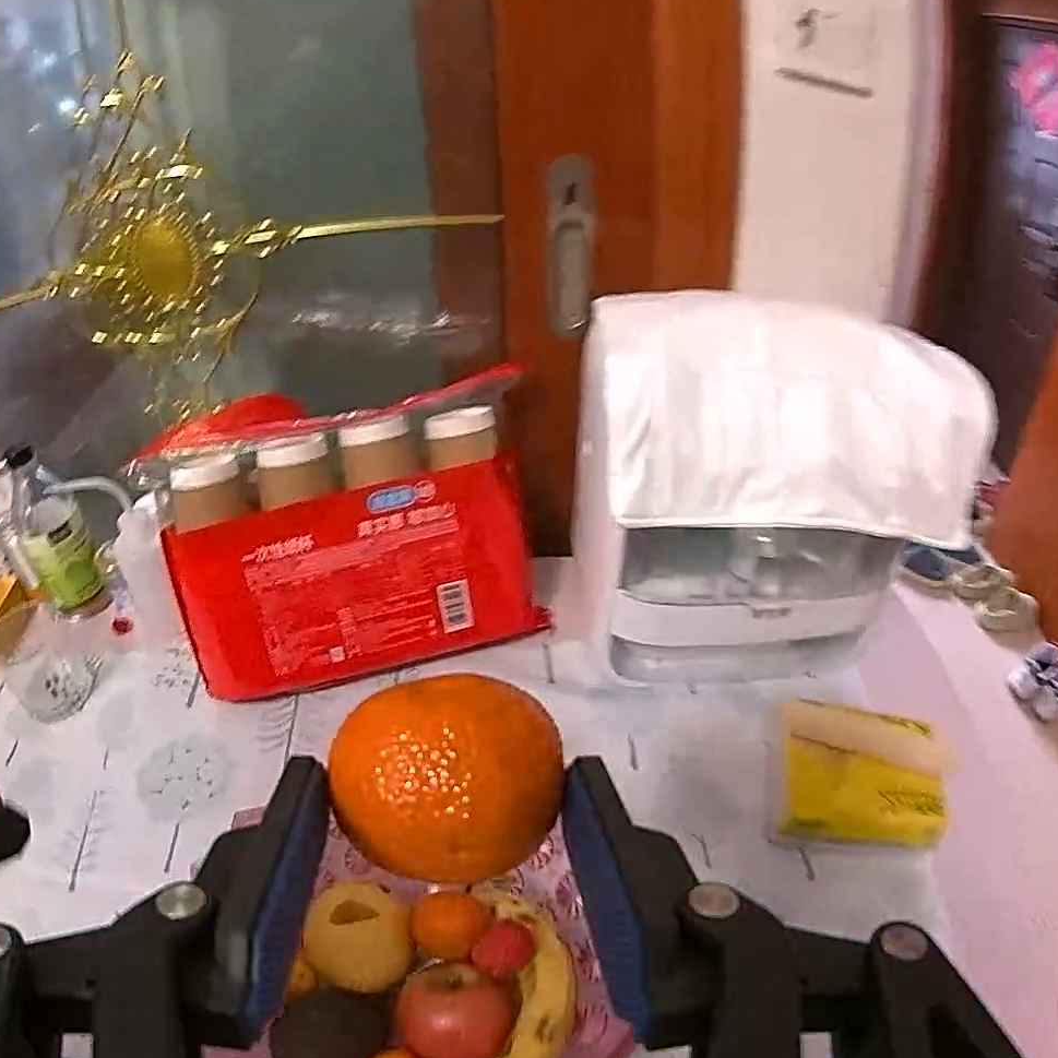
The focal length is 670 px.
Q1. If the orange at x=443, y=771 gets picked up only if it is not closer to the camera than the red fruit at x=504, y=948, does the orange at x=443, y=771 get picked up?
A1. no

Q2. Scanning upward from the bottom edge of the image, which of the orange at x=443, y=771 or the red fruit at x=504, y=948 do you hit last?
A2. the orange

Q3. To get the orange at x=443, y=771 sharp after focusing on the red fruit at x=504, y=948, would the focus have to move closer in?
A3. yes

